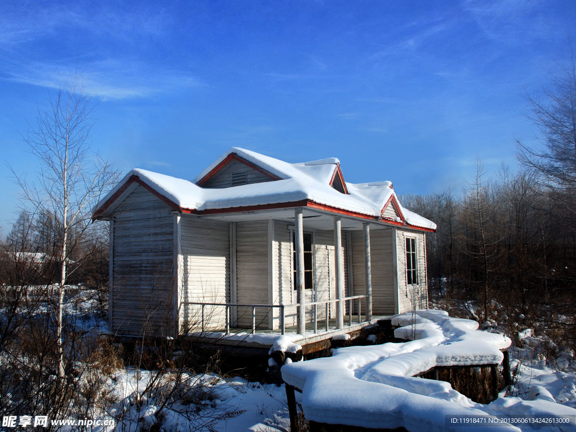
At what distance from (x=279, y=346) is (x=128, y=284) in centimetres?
455

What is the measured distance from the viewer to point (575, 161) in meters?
14.2

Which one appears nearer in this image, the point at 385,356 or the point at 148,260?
the point at 385,356

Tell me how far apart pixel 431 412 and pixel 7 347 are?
3.95 metres

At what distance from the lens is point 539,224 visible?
80.3 feet

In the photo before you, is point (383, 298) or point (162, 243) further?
point (383, 298)

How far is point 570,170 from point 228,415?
46.7ft

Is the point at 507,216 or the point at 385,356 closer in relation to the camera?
the point at 385,356

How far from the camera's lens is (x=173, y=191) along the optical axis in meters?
9.79

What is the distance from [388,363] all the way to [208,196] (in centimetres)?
662

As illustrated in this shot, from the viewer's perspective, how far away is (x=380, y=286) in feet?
48.1

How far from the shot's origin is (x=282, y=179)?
10820mm

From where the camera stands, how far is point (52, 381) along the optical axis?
3.97 m

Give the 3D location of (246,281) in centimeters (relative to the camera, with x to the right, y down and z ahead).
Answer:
(-108, 172, 1106)

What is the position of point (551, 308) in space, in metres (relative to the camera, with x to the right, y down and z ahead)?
(9.18, 3.22, 14.75)

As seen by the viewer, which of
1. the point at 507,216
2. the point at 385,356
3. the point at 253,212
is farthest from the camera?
the point at 507,216

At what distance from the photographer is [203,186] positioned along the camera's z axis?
485 inches

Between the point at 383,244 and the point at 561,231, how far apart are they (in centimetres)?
1025

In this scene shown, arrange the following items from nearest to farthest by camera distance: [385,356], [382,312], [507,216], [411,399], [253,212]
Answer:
[411,399]
[385,356]
[253,212]
[382,312]
[507,216]

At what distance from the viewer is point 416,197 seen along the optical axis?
47.1 meters

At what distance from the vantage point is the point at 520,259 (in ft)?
56.5

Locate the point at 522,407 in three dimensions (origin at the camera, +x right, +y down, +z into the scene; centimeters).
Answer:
(224, 183, 404)

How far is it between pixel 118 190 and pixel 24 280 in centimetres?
710
